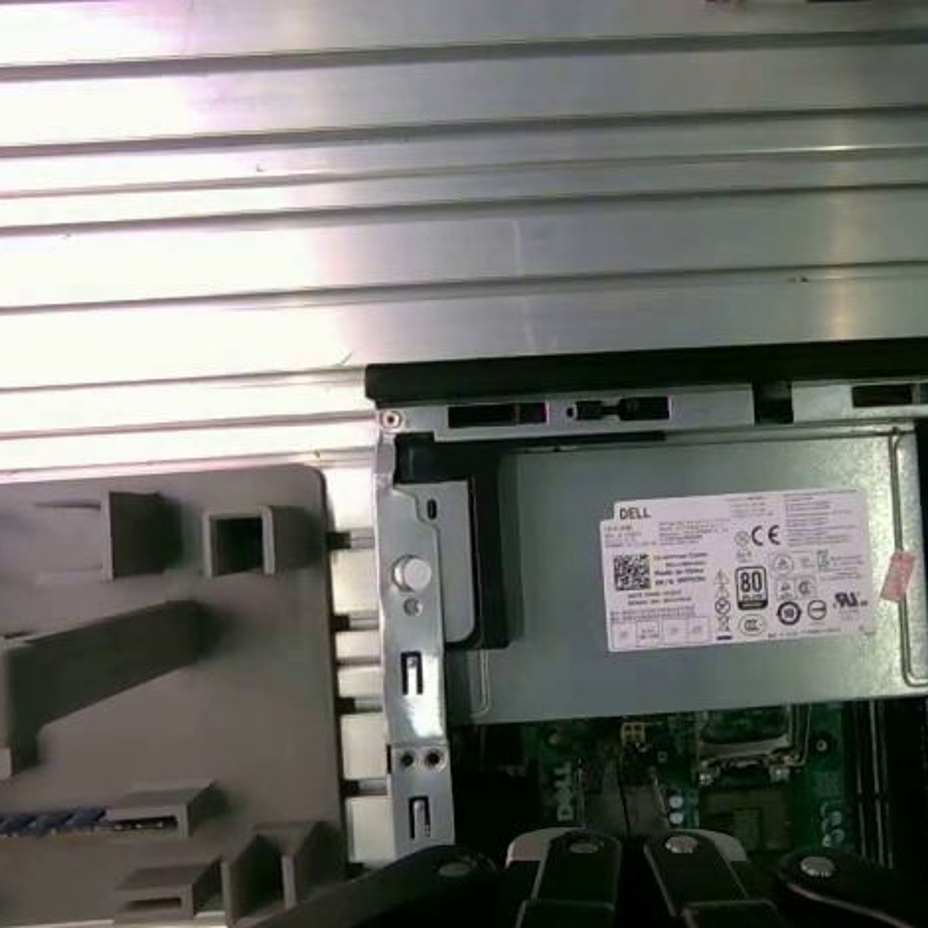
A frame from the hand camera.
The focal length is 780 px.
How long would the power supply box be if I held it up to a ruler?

11.5 centimetres.

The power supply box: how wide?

7.8 centimetres.

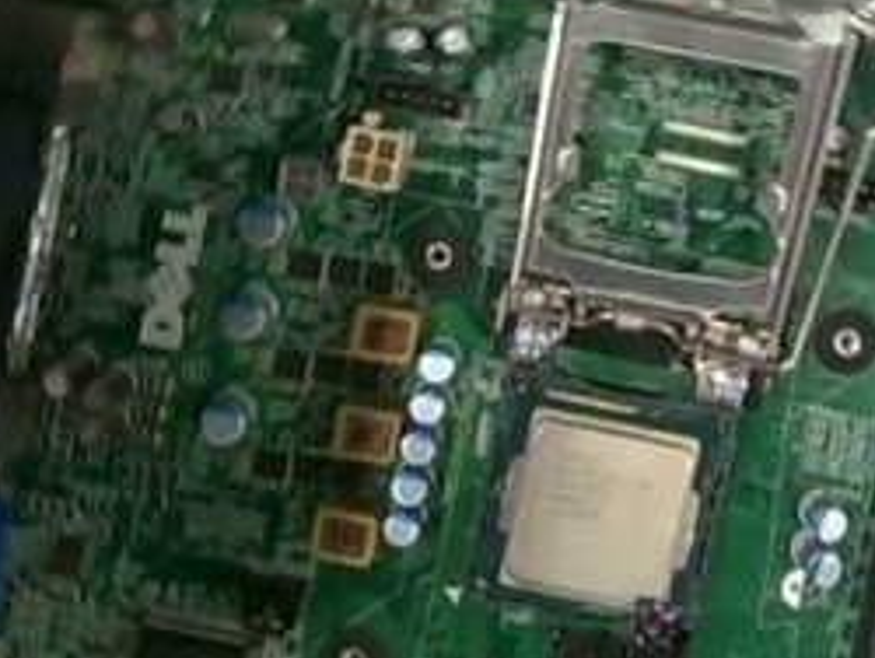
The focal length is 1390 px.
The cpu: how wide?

3.3 centimetres.

